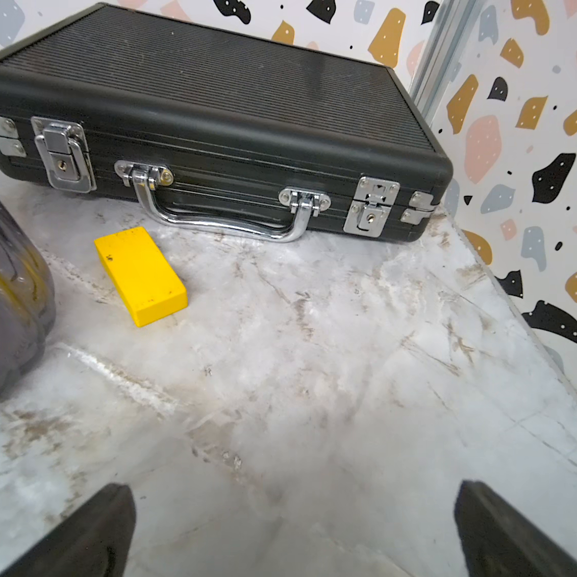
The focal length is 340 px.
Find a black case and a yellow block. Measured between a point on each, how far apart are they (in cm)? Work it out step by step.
Black case: pixel (258, 116), depth ≈ 21.7 cm
Yellow block: pixel (149, 285), depth ≈ 18.8 cm
Gap in the image plane ≈ 11.7 cm
Depth gap = 21.7 − 18.8 = 2.9 cm
Total distance = √(gap in the image plane² + depth gap²) = √(11.7² + 2.9²) = 12.1 cm
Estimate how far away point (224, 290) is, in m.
0.21
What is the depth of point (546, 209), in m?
0.31
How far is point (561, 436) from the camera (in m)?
0.20
